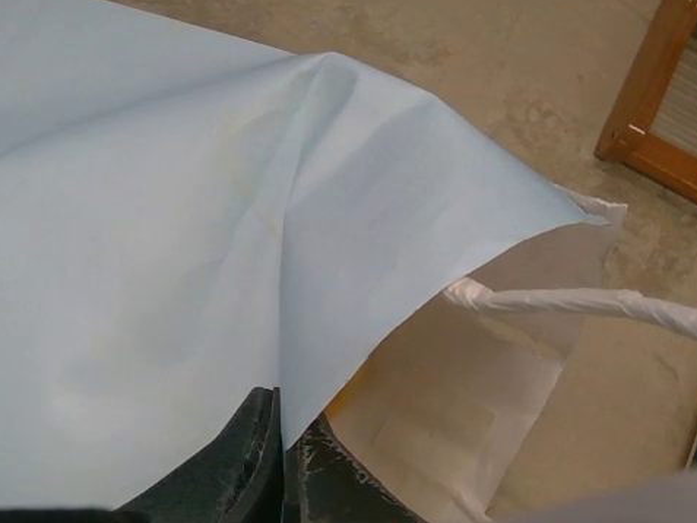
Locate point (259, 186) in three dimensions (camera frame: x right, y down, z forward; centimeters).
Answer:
(-3.4, -2.8, 23.9)

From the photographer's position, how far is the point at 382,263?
0.14 meters

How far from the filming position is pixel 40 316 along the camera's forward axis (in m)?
0.24

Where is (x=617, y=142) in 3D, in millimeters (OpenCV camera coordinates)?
(149, -66, 360)

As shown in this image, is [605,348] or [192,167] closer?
[192,167]

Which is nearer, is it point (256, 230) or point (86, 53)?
point (256, 230)

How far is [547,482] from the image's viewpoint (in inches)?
12.82

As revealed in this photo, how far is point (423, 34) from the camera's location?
15.28 inches

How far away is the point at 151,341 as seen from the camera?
0.24 metres

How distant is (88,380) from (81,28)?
0.544 ft

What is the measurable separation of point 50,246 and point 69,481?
0.09 meters

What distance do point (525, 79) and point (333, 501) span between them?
1.172ft

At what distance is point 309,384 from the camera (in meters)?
0.12

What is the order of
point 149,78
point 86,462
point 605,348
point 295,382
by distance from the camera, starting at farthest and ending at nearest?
point 605,348
point 149,78
point 86,462
point 295,382

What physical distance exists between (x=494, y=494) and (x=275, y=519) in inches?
10.88

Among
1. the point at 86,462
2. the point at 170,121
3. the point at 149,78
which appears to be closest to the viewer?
the point at 86,462

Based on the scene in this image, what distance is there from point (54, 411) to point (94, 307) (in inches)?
1.67

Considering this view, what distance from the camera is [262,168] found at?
0.788ft

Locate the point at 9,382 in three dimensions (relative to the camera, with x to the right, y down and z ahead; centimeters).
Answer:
(-13.3, 4.7, 23.7)

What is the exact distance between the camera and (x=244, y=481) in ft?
0.28

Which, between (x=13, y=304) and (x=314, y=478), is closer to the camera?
(x=314, y=478)

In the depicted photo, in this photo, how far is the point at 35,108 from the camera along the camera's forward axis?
27.1cm

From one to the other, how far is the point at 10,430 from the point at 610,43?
0.40 m
